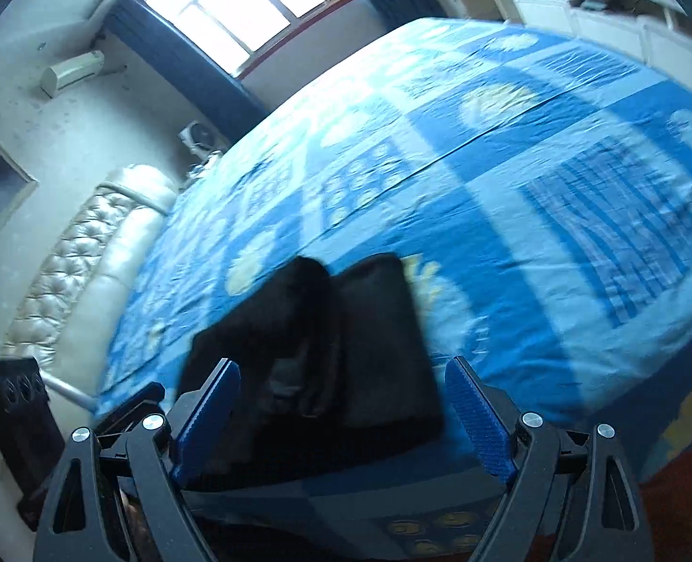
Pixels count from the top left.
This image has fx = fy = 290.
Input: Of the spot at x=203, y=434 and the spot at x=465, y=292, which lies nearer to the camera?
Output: the spot at x=203, y=434
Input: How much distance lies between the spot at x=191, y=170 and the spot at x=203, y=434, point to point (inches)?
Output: 91.6 inches
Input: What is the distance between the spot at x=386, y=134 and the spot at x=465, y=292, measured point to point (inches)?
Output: 12.6 inches
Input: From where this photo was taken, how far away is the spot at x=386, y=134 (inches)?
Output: 16.4 inches
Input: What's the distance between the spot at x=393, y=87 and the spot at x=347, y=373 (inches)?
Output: 23.5 inches
